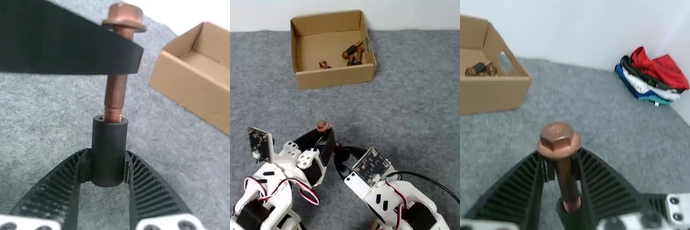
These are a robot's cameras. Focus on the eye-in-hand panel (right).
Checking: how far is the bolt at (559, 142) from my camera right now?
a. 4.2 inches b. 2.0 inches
a
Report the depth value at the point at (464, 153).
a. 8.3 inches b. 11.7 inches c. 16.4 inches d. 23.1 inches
b
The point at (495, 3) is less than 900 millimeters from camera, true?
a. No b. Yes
b
